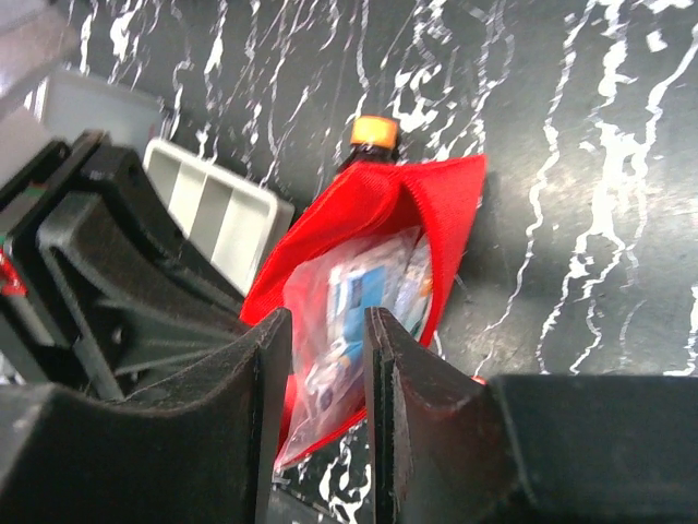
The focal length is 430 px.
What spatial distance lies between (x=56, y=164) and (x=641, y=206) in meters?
0.29

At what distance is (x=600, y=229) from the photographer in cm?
25.2

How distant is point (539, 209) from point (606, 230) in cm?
4.0

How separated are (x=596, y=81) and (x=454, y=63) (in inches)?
3.38

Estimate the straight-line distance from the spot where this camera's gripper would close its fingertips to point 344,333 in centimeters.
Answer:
4.1

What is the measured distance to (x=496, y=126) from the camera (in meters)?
0.27

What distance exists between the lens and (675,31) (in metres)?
0.23

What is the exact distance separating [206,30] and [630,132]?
1.099 feet

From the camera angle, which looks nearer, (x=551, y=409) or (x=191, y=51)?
(x=551, y=409)

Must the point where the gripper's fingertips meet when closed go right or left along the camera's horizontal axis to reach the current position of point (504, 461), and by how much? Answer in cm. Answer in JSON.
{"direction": "right", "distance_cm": 2.0}

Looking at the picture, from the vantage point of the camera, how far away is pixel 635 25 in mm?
238

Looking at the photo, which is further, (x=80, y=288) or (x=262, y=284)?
(x=262, y=284)

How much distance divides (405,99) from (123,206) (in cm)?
21.0

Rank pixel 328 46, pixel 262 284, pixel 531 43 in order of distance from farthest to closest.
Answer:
pixel 328 46, pixel 531 43, pixel 262 284

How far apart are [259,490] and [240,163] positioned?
12.14 inches

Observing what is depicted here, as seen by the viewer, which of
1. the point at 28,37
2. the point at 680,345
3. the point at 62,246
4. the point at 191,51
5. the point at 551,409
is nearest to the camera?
the point at 551,409

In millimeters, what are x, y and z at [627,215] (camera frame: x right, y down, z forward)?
(161, -29, 246)

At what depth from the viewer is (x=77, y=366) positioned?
0.564 ft

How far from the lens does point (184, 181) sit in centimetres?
38.6

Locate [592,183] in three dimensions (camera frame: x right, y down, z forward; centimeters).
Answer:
(14.4, -4.9, 25.2)

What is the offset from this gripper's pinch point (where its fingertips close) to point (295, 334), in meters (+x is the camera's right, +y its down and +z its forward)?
(-0.016, 0.013, 0.039)

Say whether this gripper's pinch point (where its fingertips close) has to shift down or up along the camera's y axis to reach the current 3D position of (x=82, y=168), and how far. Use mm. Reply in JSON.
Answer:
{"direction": "up", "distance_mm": 50}

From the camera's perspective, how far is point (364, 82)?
1.013 feet

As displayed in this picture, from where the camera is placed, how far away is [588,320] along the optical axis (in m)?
0.26

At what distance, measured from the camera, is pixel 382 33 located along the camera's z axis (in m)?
0.30

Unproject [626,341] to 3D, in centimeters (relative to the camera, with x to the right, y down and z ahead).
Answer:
(16.3, 4.4, 25.0)

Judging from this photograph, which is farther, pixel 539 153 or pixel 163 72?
pixel 163 72
